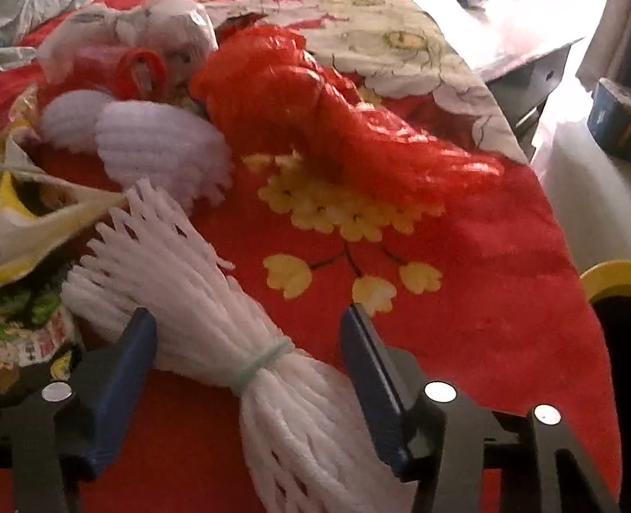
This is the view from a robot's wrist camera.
1. How far does the camera sit from the surface at (520, 180) in cm?
19.0 cm
2. Tell me which of the surface at (360, 328) and the surface at (459, 73) sits nearer to the lens.
the surface at (360, 328)
3. Please report how much more distance separates the camera from the surface at (524, 8) than from the surface at (210, 502). Report lengths in cm.
102.9 cm
